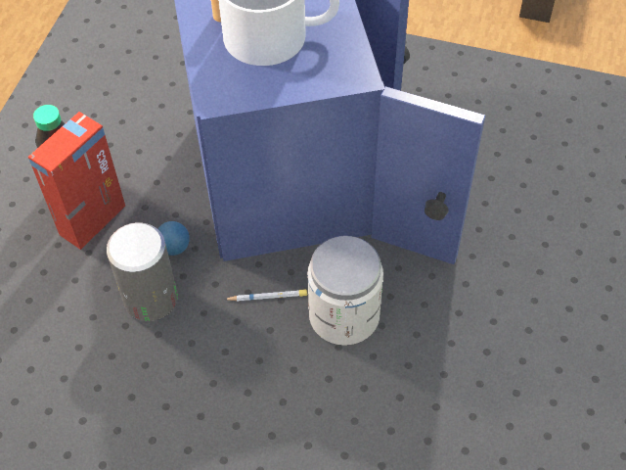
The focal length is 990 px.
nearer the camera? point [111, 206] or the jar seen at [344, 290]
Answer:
That's the jar seen at [344, 290].
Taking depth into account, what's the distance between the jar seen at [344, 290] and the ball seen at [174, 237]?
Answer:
Roughly 25.3 centimeters in a straight line.
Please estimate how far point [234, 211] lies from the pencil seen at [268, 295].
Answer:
Estimated: 11.7 centimeters.
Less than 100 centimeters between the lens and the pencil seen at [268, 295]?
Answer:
No.
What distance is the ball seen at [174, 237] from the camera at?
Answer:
122.3 centimeters from the camera.
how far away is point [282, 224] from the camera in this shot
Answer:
121.0 centimeters from the camera.
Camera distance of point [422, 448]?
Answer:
Approximately 110.8 centimeters.
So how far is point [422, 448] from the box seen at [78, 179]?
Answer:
~50.7 centimeters
